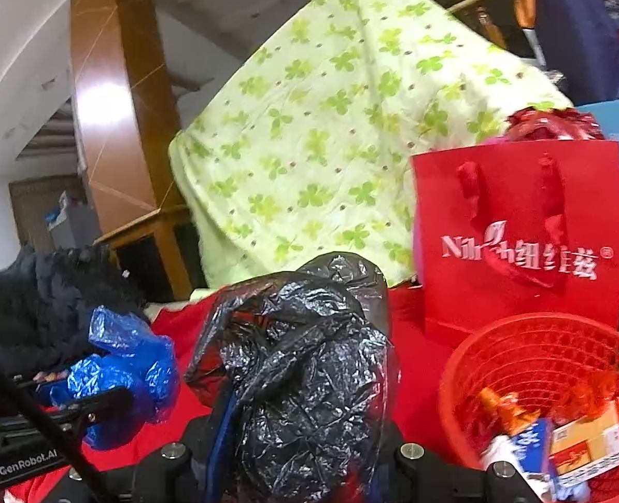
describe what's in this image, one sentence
A cluttered indoor scene with a red cloth surface, a red shopping bag, a round red basket of small packages, and a pale cloth with a green leaf pattern draped behind.
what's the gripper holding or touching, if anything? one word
Bag
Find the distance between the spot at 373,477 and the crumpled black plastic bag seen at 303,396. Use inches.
Close to 1.3 inches.
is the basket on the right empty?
No, it has packages in it.
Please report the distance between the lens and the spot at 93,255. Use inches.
I'd say 44.1 inches.
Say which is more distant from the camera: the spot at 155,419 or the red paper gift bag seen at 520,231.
The red paper gift bag seen at 520,231, by depth.
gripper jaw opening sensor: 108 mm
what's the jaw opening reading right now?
The jaw opening reads 108 mm.
